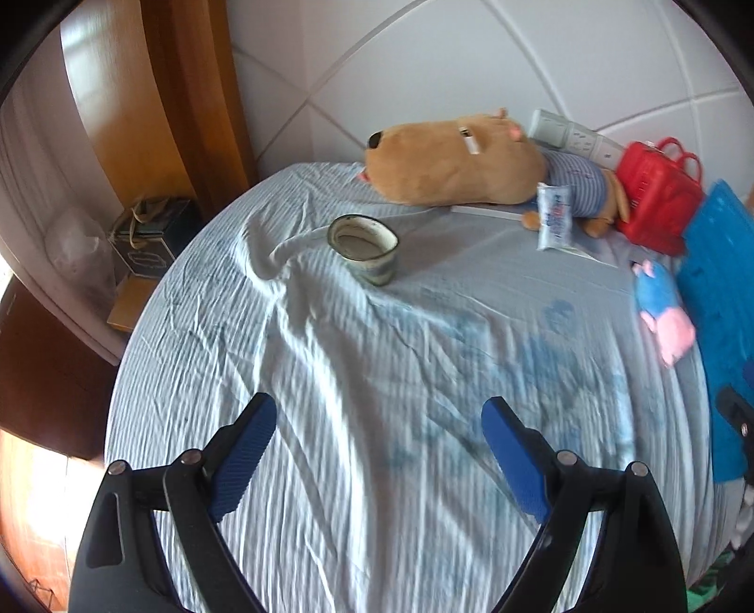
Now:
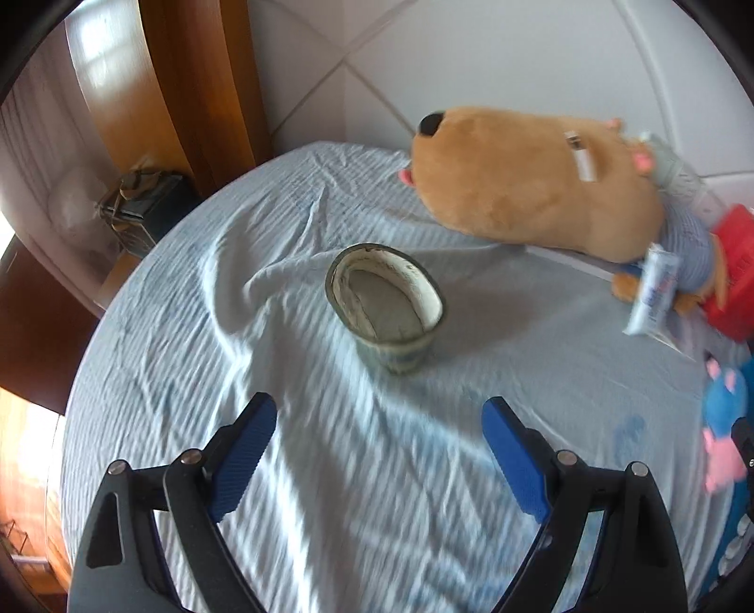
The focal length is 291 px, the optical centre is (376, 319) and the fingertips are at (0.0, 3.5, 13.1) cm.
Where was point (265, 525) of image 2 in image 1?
[307, 395]
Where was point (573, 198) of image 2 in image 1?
[468, 166]
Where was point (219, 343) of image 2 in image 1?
[258, 291]
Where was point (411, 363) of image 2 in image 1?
[385, 276]
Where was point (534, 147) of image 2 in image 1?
[438, 142]
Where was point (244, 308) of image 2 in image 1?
[272, 266]
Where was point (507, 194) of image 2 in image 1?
[426, 173]
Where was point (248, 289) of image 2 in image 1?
[273, 256]
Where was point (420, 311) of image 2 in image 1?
[383, 246]
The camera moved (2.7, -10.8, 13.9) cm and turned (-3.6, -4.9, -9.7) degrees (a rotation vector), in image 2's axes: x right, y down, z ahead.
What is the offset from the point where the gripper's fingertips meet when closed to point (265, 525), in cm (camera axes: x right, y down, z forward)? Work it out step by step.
In image 1: (307, 395)
Lens distortion: too large to triangulate
Depth ≈ 17.2 cm
Right of the camera ≈ -8.7 cm
Down from the camera ≈ 16.1 cm
Offset = (right, down, depth) - fingertips = (-8.7, 16.1, 17.2) - (0.0, 3.5, 13.1) = (-8.7, 12.6, 4.1) cm
Between the fingers? no
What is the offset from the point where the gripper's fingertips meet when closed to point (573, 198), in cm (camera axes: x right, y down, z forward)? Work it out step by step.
In image 1: (468, 166)
Lens distortion: too large to triangulate
Depth ≈ 19.4 cm
Right of the camera ≈ 17.2 cm
Down from the camera ≈ -10.6 cm
Offset = (right, down, depth) - fingertips = (17.2, -10.6, 19.4) - (0.0, 3.5, 13.1) = (17.2, -14.1, 6.3) cm
Between the fingers? no
